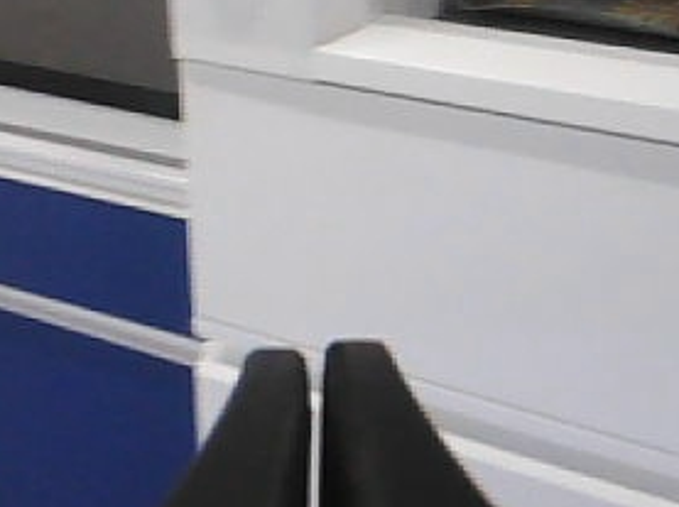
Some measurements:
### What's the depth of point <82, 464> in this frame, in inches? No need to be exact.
44 in.

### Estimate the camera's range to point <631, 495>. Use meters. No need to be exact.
0.71 m.

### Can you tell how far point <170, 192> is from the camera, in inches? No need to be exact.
36 in.

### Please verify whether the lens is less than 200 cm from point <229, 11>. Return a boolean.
True

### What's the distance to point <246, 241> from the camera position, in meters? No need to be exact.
0.76 m.

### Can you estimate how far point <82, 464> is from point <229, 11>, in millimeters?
558 mm.

